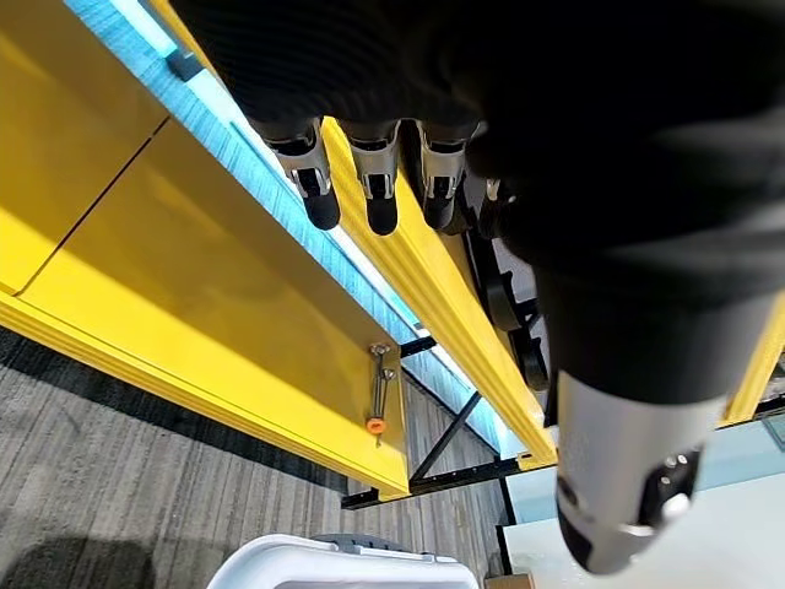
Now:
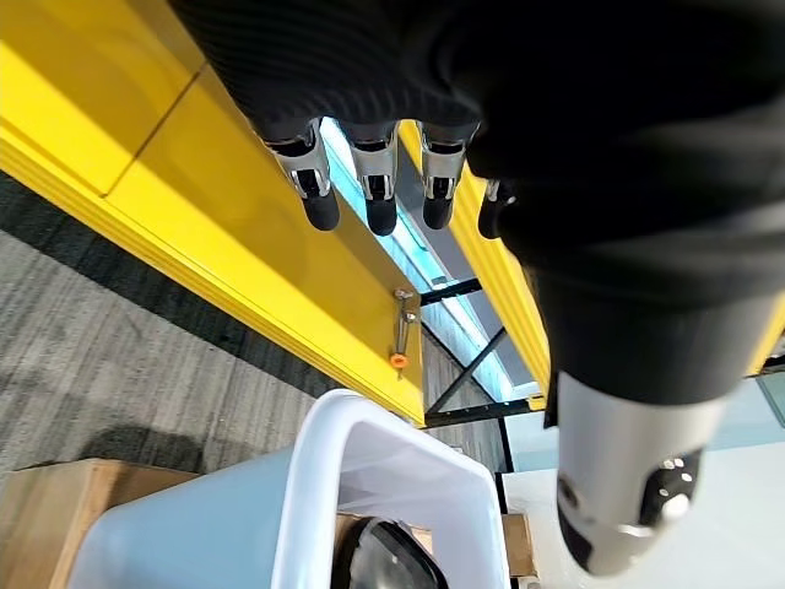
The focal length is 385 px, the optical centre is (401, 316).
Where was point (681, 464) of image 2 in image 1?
on the gripper
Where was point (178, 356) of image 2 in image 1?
[123, 448]
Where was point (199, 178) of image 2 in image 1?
[138, 259]
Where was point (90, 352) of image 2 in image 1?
[17, 457]
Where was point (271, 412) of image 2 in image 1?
[235, 498]
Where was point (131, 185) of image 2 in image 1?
[52, 278]
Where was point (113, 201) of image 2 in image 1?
[28, 299]
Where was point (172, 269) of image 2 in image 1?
[102, 362]
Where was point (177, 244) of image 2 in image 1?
[107, 336]
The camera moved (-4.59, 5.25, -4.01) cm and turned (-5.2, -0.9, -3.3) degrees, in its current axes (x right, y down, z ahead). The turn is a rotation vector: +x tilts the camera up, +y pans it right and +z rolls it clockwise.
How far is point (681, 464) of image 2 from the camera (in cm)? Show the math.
In image 1: it moves with the camera, so can't triangulate
Depth ≈ 6.5 cm
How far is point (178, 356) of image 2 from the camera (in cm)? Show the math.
In image 1: (123, 448)
Lens distortion: small
Without the rotation = (123, 448) rotated by (5.2, 0.9, 3.3) degrees = (133, 394)
Parallax in x = 133 - 178 = -45 px
Pixels from centre = 133 - 401 = -268 px
Depth = (focal length × move right - pixels from centre × move ahead) / parallax = (385 × (-4.59) - (-268) × (-4.01)) / (-45) = (-1767.15 - 1074.68) / (-45) = -2841.83 / (-45) = 63.2 cm
